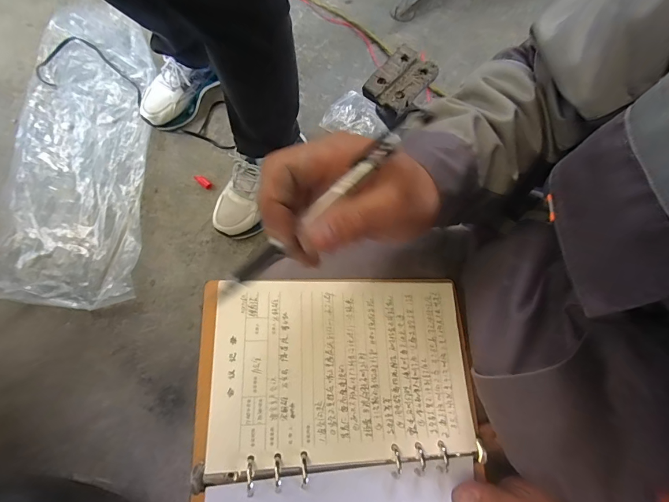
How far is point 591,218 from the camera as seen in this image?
20.0 cm

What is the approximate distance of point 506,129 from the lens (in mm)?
272

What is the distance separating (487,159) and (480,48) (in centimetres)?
78.9

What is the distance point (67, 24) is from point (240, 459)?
3.545ft

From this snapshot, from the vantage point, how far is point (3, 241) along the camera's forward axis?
2.266ft

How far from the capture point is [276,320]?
0.981ft

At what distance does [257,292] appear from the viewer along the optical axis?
0.991ft

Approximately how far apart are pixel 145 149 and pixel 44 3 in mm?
550

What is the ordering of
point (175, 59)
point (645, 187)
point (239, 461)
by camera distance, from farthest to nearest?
point (175, 59) > point (239, 461) > point (645, 187)

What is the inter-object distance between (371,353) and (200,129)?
69.7 centimetres

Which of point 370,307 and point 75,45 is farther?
point 75,45

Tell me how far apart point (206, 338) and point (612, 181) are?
0.292 m

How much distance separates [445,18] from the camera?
906 millimetres

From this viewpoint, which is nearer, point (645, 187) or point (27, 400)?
point (645, 187)

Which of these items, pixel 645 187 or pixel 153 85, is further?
pixel 153 85

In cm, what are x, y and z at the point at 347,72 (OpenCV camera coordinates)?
(3.1, -42.3, 85.4)

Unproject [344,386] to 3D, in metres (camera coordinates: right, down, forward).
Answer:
(0.008, 0.109, 0.290)

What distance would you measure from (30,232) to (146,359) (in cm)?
34.0

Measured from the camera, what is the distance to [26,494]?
1.342 ft

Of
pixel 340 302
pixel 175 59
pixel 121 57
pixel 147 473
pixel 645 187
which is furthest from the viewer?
pixel 121 57

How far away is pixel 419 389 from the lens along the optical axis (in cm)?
29.9

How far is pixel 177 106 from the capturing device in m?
0.776

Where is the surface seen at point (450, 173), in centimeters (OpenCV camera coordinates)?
(7.7, -5.2, 24.0)
